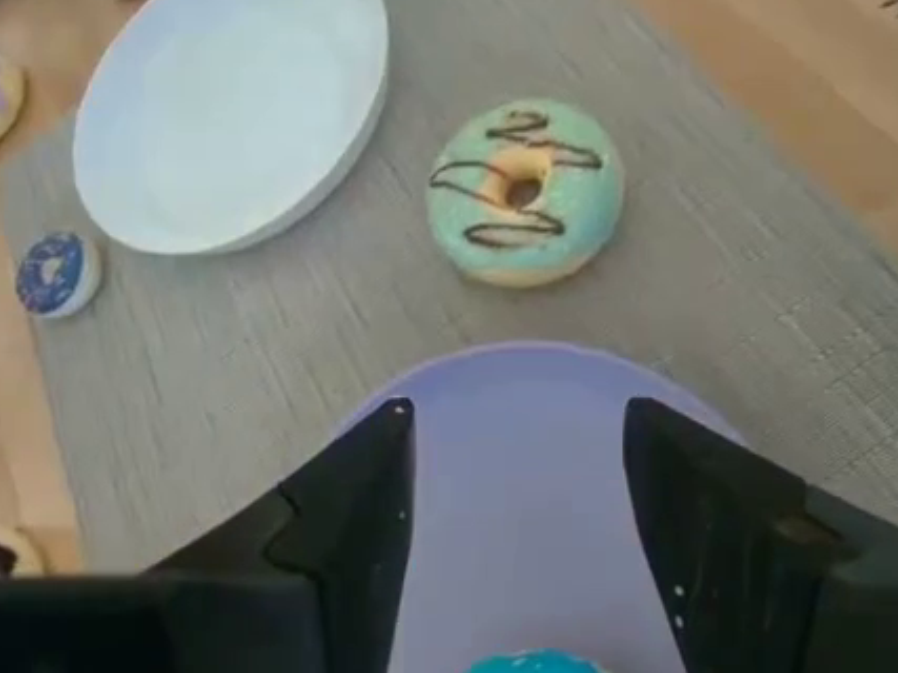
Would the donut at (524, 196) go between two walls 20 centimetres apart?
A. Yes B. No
A.
